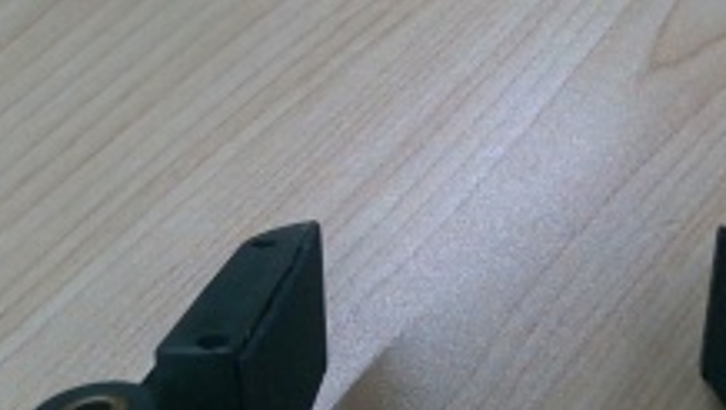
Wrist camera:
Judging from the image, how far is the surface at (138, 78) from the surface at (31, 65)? Measured in 3D, the distance from the surface at (138, 78) to the surface at (31, 65) is 1.1 inches.
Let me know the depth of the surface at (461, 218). The depth of the surface at (461, 218) is 4.9 inches.
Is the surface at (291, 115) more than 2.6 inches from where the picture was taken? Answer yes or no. Yes.
